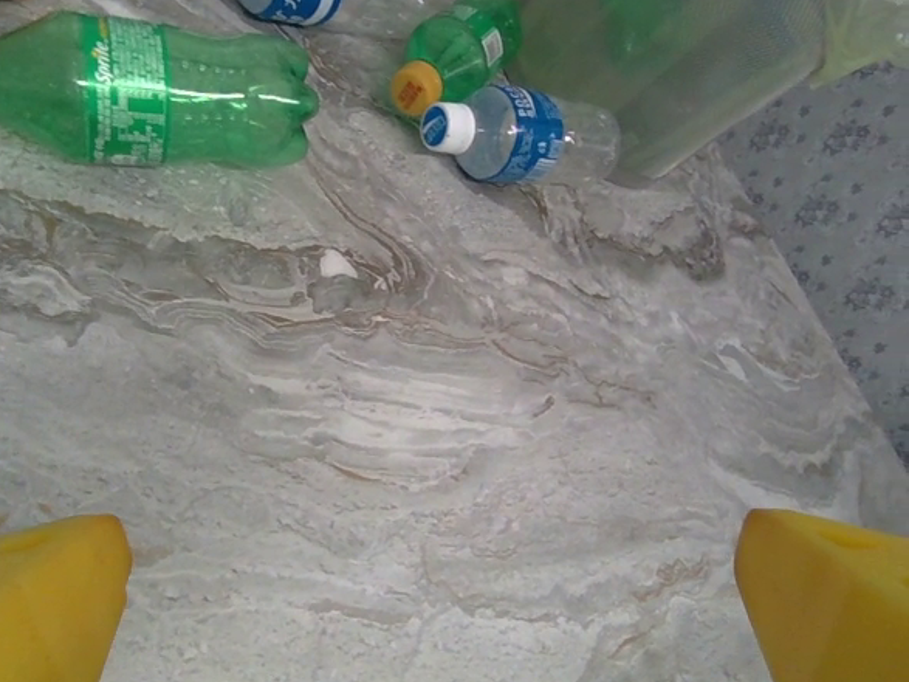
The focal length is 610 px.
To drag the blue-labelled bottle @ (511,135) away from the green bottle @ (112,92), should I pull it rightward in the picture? Yes.
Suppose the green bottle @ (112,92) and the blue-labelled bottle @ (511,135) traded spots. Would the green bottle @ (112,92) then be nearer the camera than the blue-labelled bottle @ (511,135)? No.
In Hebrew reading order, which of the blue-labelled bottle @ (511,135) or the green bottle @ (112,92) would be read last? The green bottle.
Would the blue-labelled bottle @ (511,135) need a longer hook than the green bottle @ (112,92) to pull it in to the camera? Yes.
